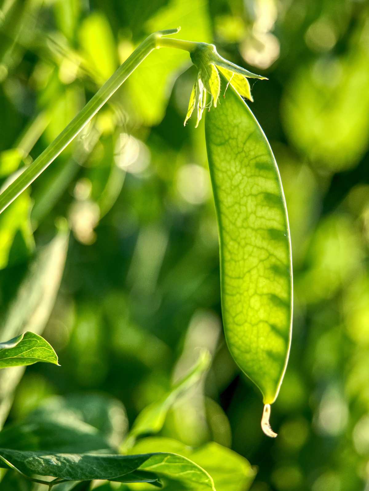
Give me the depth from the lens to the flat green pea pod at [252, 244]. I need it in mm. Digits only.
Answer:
161
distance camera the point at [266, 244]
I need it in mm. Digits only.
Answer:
159
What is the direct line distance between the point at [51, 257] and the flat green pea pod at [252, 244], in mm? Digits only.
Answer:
68
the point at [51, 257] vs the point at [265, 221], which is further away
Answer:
point at [51, 257]
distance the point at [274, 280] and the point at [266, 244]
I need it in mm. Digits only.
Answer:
7
